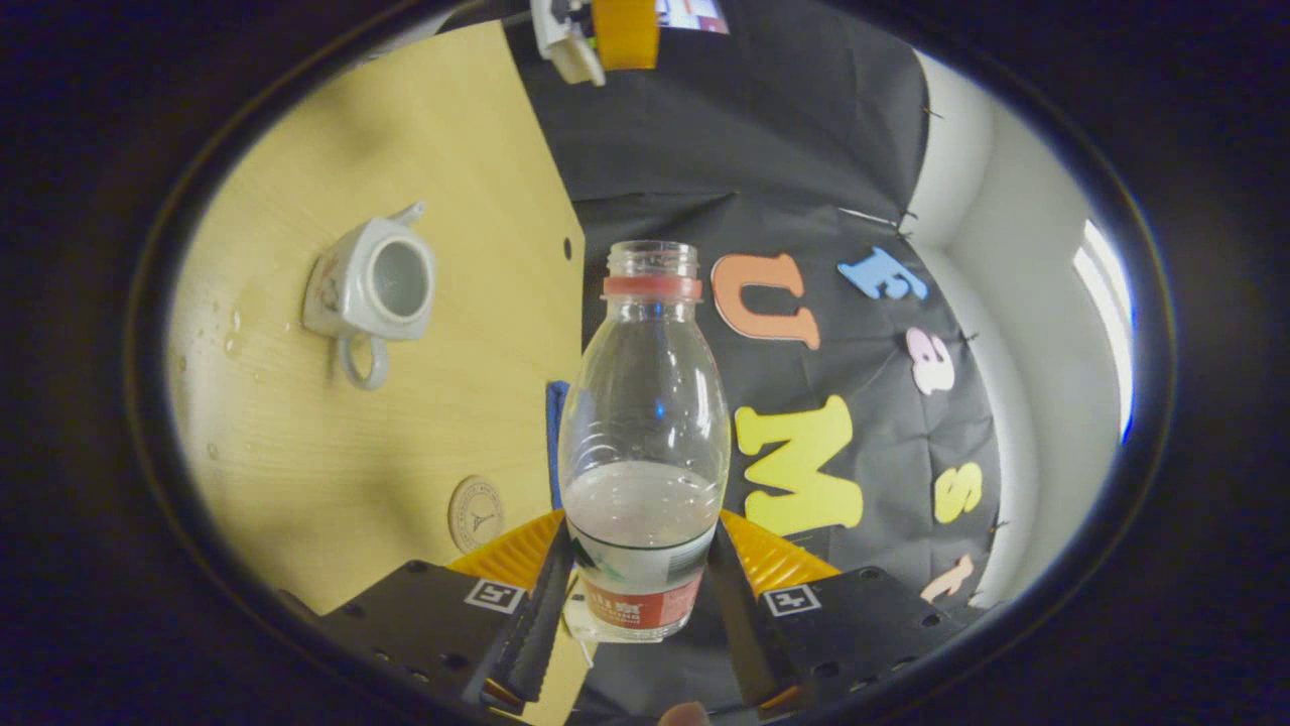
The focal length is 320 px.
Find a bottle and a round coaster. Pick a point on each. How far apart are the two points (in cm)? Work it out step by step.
Bottle: at (647, 421), depth: about 9.4 cm
Round coaster: at (477, 525), depth: about 27.5 cm
Offset across the image: about 25.0 cm
Depth offset = 27.5 - 9.4 = 18.1 cm
Straight-line distance = sqrt(offset across the image^2 + depth offset^2) = sqrt(25.0^2 + 18.1^2) = 30.9 cm
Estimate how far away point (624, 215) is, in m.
0.97
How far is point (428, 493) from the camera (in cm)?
22.2
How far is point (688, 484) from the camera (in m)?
0.10
